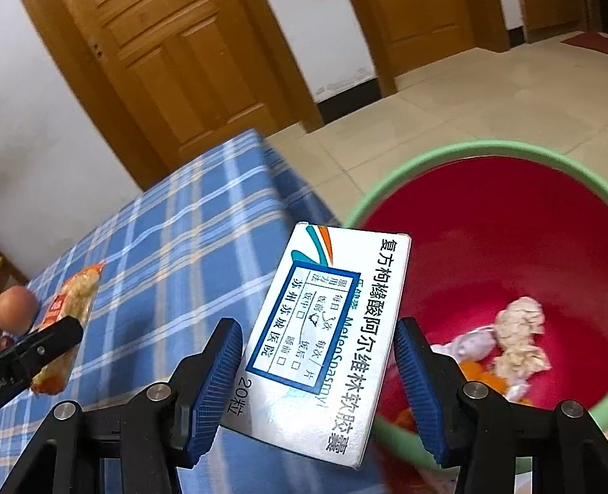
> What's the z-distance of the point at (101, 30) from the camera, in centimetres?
about 122 cm
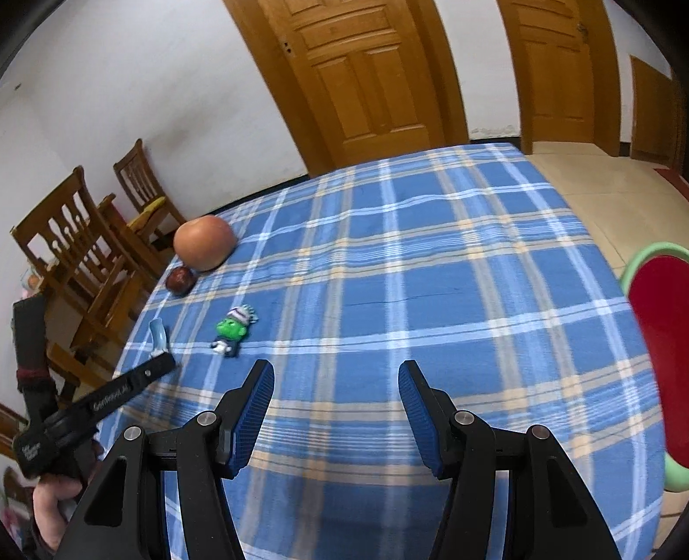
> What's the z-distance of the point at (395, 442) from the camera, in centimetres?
about 12 cm
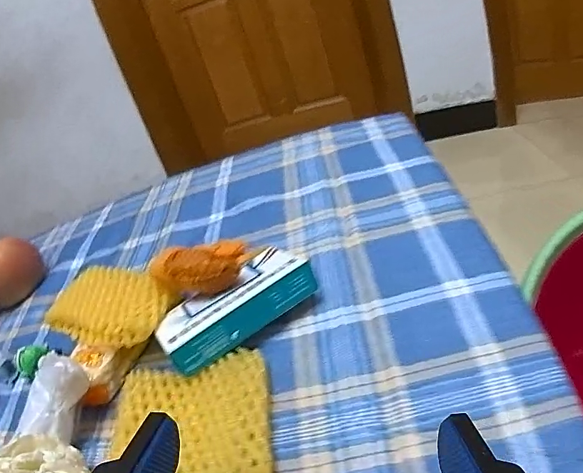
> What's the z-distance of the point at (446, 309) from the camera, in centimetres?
about 21 cm
